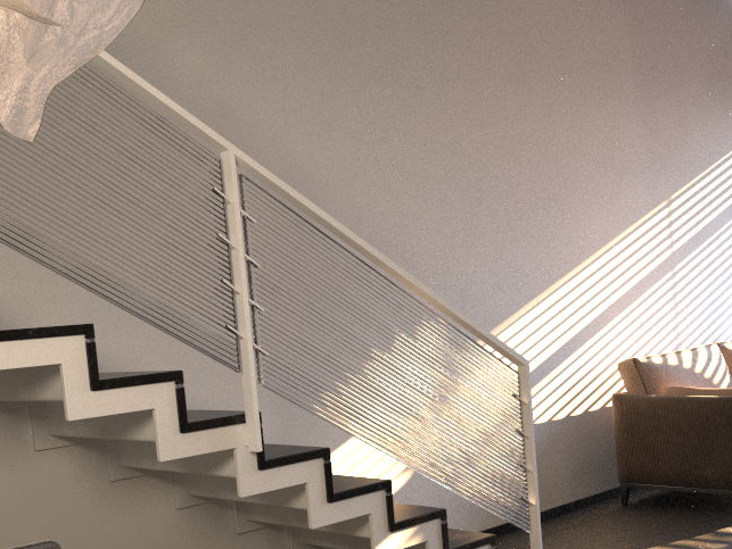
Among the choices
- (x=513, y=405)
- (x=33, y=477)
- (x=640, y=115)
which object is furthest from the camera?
(x=640, y=115)

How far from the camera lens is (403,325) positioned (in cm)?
384

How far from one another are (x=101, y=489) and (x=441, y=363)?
1.44 m

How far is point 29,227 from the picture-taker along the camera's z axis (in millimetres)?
2846

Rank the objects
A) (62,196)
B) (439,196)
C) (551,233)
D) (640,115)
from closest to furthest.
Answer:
(62,196), (439,196), (551,233), (640,115)

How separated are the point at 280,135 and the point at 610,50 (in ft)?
9.49

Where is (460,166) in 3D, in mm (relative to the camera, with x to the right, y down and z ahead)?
(514, -582, 5594)

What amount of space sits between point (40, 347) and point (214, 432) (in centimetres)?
66

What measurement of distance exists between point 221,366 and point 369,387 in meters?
0.95

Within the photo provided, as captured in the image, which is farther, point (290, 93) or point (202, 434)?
point (290, 93)

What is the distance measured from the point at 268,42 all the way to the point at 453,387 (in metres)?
1.85

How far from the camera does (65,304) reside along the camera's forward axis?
12.9 feet

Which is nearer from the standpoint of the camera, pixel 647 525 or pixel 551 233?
pixel 647 525

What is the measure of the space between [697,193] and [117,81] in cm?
465

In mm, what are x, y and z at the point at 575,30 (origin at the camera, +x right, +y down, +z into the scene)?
(1292, -1497, 6441)

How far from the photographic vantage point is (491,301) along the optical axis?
5689 mm

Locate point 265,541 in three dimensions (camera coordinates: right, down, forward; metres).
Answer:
(-0.45, 1.21, 4.46)

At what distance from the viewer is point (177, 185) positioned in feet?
10.5

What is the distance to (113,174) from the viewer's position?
3045mm

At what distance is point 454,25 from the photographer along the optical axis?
18.5 ft

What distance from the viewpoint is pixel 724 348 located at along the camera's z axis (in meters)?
6.80

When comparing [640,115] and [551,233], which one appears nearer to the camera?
[551,233]

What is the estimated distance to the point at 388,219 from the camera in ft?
17.0
